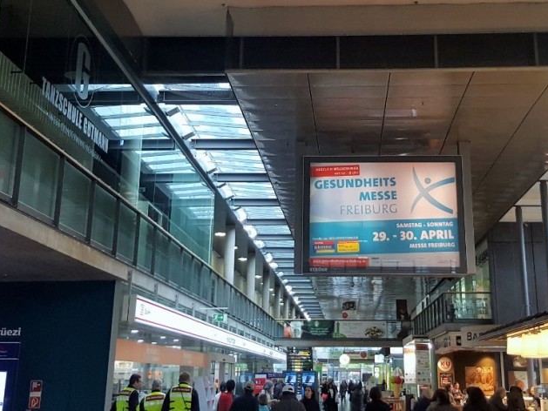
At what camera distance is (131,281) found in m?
10.3

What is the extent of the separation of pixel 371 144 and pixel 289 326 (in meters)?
28.3

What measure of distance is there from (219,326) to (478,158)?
10.2 metres

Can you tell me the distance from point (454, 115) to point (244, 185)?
10135mm

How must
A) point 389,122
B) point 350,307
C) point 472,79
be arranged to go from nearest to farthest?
1. point 472,79
2. point 389,122
3. point 350,307

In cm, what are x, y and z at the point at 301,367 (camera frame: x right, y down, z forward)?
(130, 782, 3104)

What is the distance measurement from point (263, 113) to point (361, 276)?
2.75 m

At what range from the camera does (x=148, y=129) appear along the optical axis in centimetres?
1208

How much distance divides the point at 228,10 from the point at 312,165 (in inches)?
96.1

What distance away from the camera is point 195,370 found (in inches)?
625

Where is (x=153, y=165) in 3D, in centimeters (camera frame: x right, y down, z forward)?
(-231, -76, 1251)

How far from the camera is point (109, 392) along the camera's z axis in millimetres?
9275

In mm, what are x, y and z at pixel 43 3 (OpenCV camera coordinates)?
(-2825, -2480, 8028)

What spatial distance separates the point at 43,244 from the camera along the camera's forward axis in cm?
722

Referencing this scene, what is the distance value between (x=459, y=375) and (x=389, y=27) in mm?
18657

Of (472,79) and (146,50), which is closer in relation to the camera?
(472,79)

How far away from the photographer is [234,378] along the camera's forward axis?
23667mm

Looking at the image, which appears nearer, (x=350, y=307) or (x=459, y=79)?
(x=459, y=79)

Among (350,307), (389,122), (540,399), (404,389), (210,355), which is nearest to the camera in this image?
(389,122)

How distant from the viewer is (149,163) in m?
12.3

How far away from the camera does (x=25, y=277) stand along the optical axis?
927 centimetres

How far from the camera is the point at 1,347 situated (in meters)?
9.44

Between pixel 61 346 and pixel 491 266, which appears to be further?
pixel 491 266
